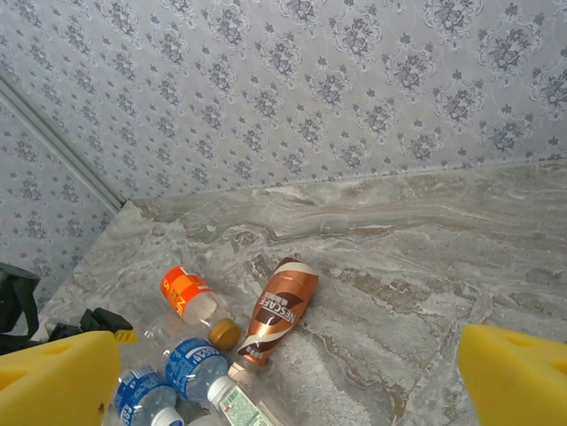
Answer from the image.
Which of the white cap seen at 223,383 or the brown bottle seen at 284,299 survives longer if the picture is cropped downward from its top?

The white cap

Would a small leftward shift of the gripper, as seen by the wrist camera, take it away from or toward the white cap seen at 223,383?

Toward

